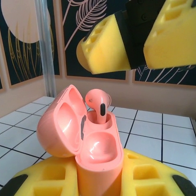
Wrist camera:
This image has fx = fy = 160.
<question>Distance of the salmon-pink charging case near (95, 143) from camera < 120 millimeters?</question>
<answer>yes</answer>
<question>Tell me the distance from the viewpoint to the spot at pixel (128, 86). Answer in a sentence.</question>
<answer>It's 747 millimeters away.</answer>
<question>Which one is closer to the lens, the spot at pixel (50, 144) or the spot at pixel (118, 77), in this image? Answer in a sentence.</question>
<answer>It's the spot at pixel (50, 144).</answer>
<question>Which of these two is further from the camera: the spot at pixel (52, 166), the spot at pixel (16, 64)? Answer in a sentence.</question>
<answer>It's the spot at pixel (16, 64).</answer>
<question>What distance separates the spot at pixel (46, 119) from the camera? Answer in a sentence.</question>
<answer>The spot at pixel (46, 119) sits about 70 millimeters away.</answer>
